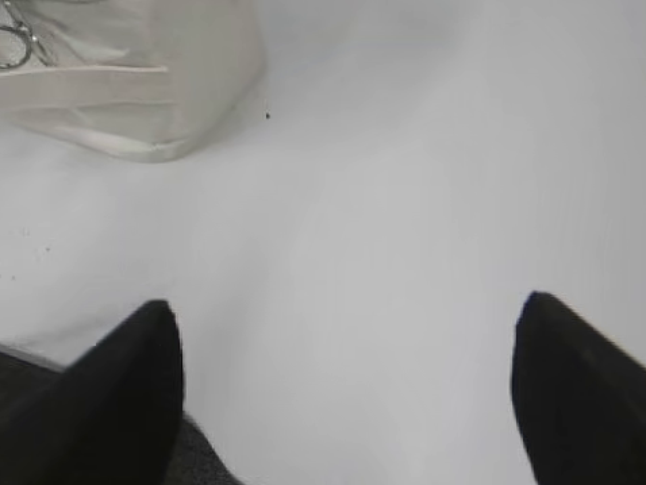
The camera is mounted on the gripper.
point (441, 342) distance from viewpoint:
35.9 centimetres
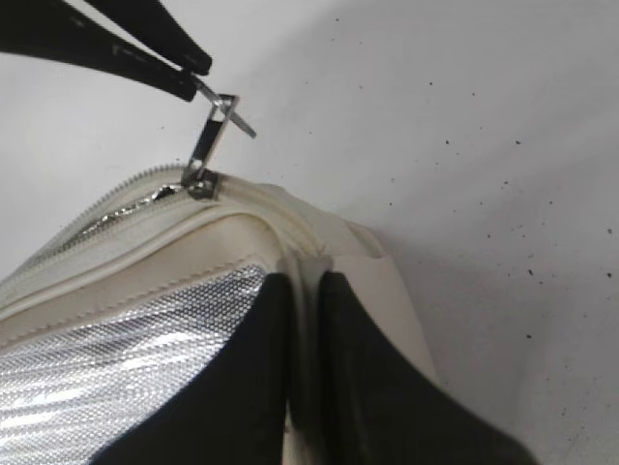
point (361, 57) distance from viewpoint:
20.3 centimetres
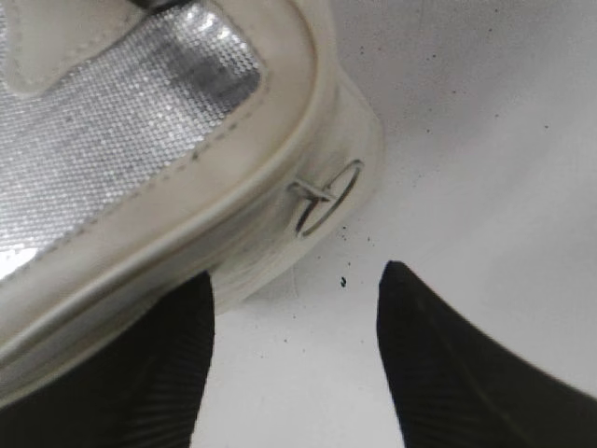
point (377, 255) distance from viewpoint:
19.7 centimetres
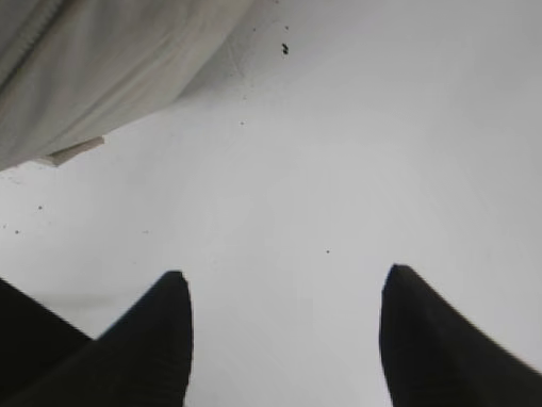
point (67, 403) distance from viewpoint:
7.2 centimetres
